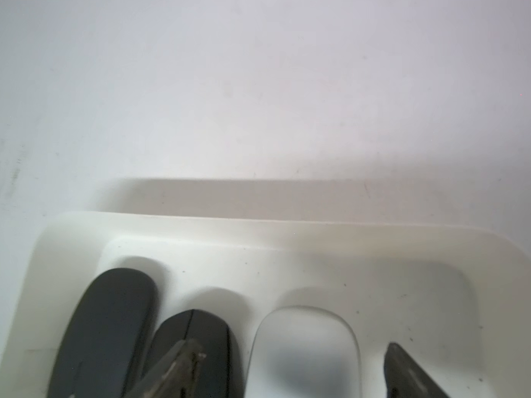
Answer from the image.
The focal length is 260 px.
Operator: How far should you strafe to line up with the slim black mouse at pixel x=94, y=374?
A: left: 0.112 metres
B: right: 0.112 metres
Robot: A
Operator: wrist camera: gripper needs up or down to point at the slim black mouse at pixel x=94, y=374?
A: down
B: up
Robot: A
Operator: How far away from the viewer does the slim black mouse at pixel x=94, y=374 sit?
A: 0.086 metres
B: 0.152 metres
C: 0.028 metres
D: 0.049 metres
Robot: B
